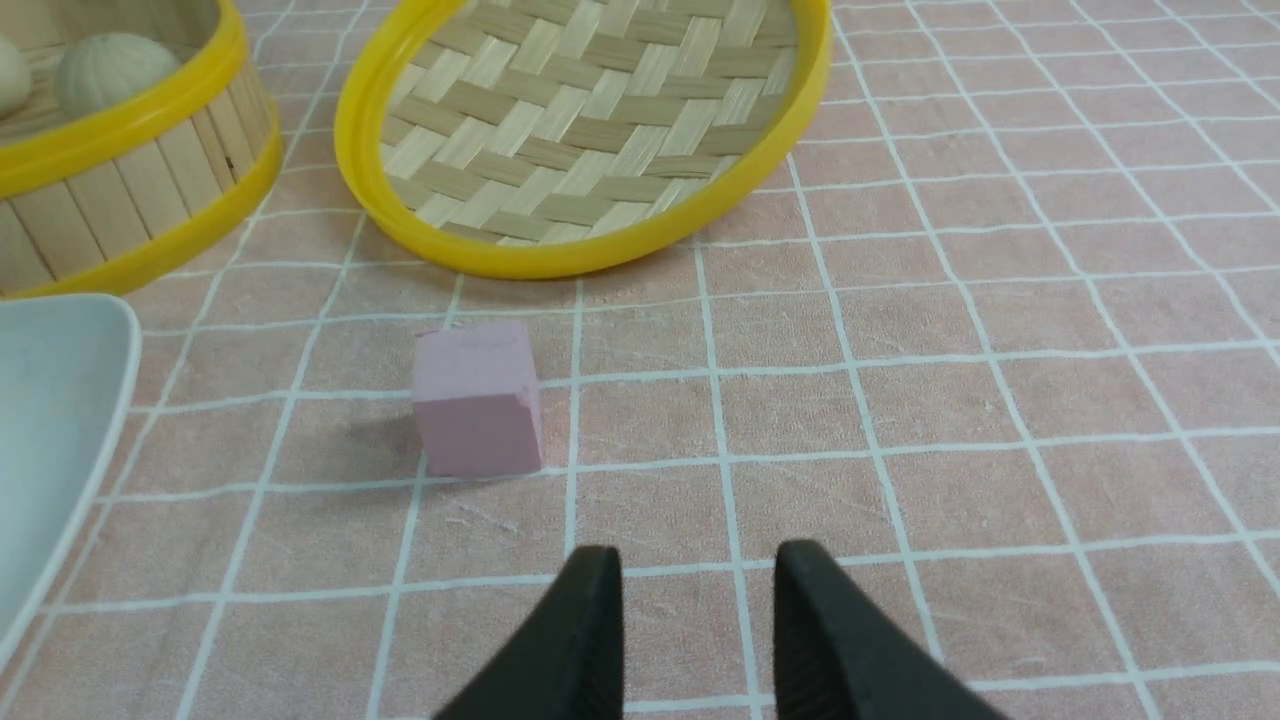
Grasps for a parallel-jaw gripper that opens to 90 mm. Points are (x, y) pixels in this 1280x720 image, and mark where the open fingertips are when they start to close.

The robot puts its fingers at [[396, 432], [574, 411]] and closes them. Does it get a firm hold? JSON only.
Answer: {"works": true}

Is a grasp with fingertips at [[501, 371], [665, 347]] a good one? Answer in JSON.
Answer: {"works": false, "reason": "finger_hits_object"}

